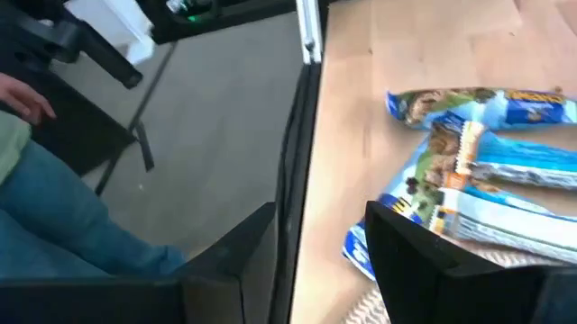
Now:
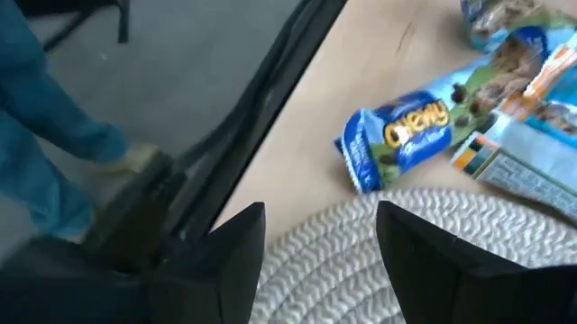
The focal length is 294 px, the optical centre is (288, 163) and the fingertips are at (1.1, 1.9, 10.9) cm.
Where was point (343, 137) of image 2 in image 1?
[345, 249]
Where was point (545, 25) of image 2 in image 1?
[454, 103]
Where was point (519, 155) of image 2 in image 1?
[470, 214]
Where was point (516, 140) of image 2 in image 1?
[464, 204]
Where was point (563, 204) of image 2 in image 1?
[512, 243]
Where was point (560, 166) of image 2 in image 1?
[498, 217]
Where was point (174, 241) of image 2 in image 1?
out of view
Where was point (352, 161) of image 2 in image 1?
[359, 262]
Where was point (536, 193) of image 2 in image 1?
[493, 239]
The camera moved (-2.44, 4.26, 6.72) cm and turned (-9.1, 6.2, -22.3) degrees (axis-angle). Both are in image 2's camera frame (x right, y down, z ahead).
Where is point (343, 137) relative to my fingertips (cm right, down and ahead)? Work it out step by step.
Match in image 1: (345, 249)
Lens distortion: small
Without the rotation = (345, 249) rotated by (9.1, -6.2, 22.3) degrees = (286, 209)
Disparity in y = 209 - 137 = 72 px
Pixels from centre = 209 - 163 = 46 px
Depth = (focal length * move down - pixels from centre * move ahead) / disparity = (294 * 4.26 - 46 * 6.72) / 72 = (1252.44 - 309.12) / 72 = 943.32 / 72 = 13.1 cm
Right of the camera = (x - centre x) * depth / focal length = (343 - 288) * 13.1 / 294 = 2.5 cm
Down from the camera = (y - centre y) * depth / focal length = (137 - 163) * 13.1 / 294 = -1.2 cm
Offset = (right, down, depth) - fingertips = (2.5, -1.2, 13.1) - (1.1, 1.9, 10.9) = (1.4, -3.1, 2.2) cm
Between the fingers? no
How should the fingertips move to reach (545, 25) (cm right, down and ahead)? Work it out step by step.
Match in image 1: (454, 103)
Lens distortion: small
Without the rotation = (454, 103) rotated by (9.1, -6.2, 22.3) degrees = (437, 119)
Disparity in x = 437 - 545 = -108 px
Pixels from centre = 437 - 288 = 149 px
Depth = (focal length * move right - pixels from centre * move ahead) / disparity = (294 * (-2.44) - 149 * 6.72) / (-108) = (-717.36 - 1001.28) / (-108) = -1718.64 / (-108) = 15.9 cm
Right of the camera: about 14.1 cm
Down from the camera: about -7.5 cm
Offset = (right, down, depth) - fingertips = (14.1, -7.5, 15.9) - (1.1, 1.9, 10.9) = (13.0, -9.4, 5.0) cm
Between the fingers? no
